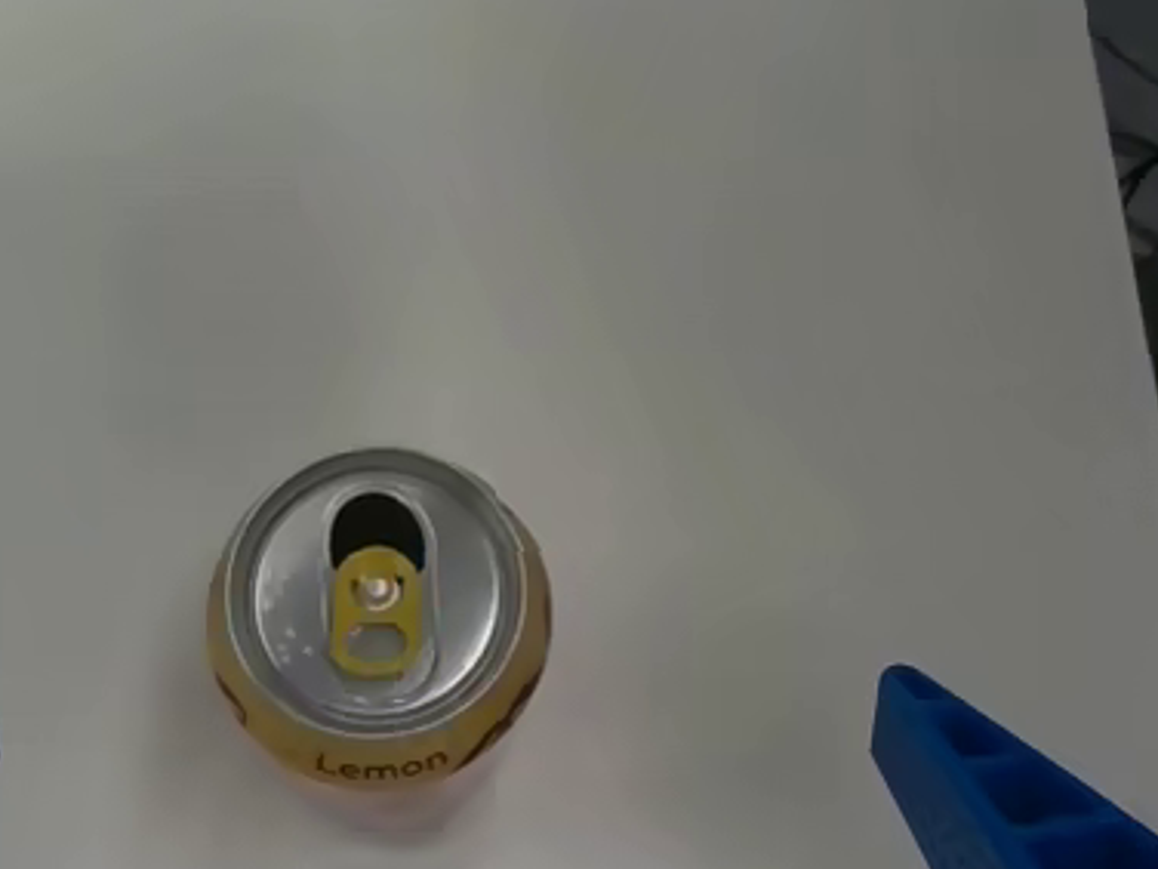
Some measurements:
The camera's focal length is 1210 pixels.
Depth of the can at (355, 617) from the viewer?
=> 21.4 centimeters from the camera.
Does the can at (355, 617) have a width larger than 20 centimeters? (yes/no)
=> No.
